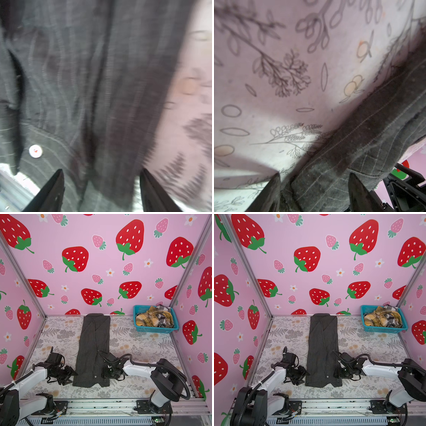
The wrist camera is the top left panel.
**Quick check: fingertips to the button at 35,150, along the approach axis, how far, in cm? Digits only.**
2.2

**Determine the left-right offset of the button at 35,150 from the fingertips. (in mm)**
left: 57

